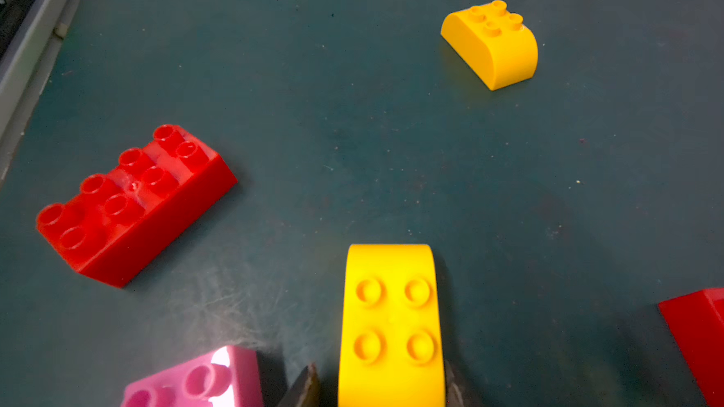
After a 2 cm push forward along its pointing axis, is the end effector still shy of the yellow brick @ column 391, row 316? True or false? False.
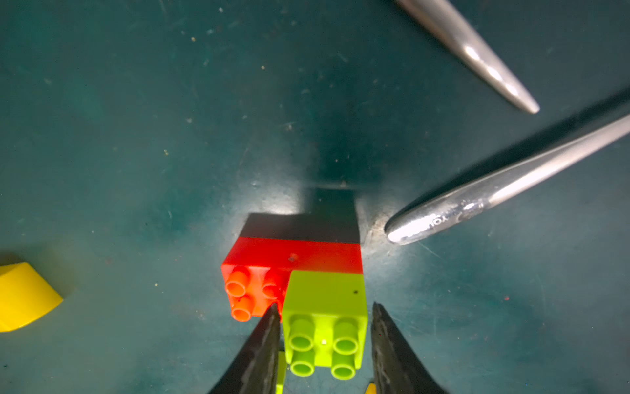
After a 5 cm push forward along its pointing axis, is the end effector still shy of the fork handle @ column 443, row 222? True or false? False.
